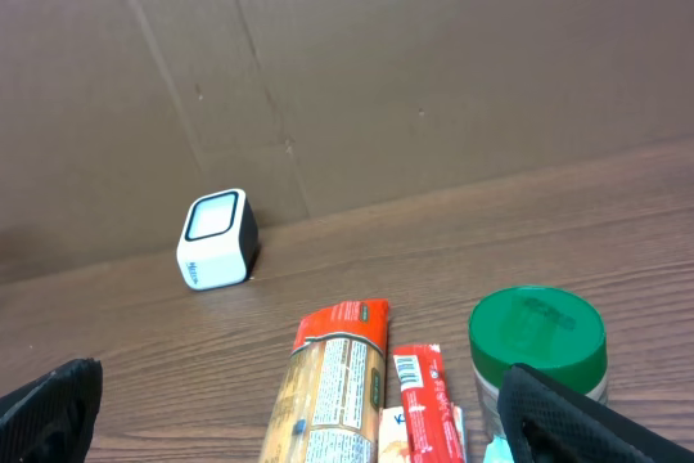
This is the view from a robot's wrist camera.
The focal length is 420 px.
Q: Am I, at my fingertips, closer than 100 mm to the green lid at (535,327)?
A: no
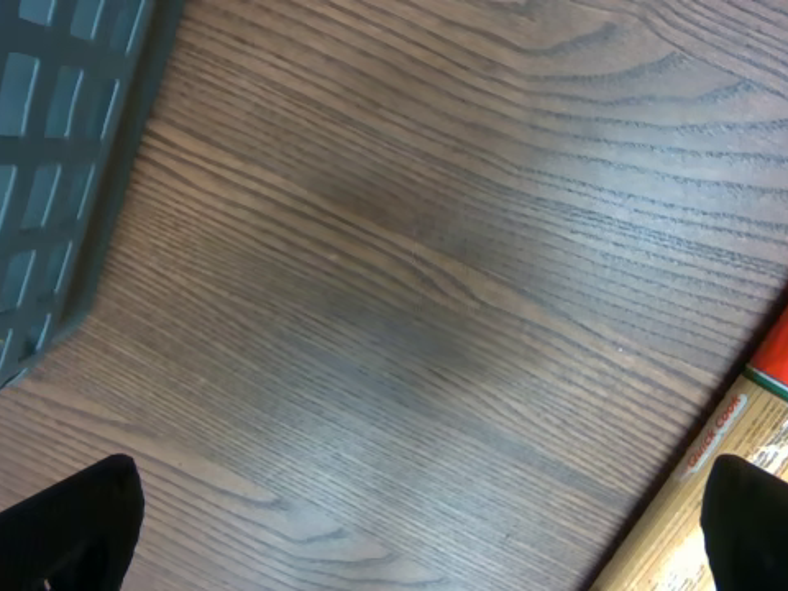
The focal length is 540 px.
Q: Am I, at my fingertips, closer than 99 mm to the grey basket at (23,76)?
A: no
